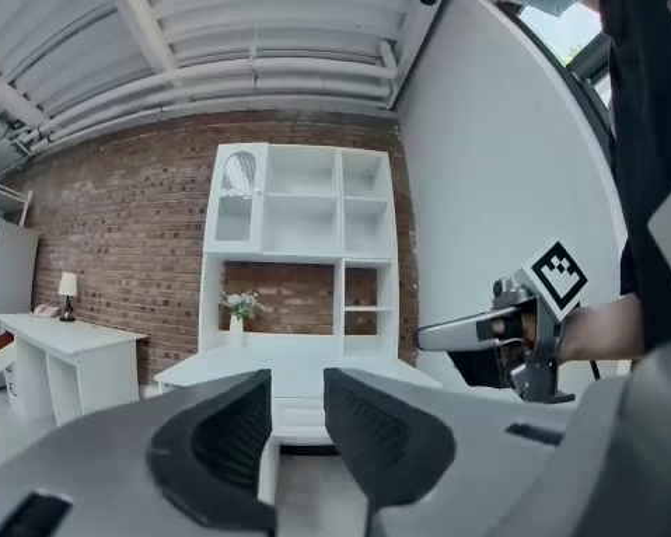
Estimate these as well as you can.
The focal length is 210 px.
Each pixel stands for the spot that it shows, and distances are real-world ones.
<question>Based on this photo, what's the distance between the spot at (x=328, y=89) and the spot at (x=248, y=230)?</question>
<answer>approx. 1242mm</answer>
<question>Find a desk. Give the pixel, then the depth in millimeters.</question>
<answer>(x=300, y=359), 967mm</answer>
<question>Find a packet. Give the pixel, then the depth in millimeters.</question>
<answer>I don't see any packet in this image.</answer>
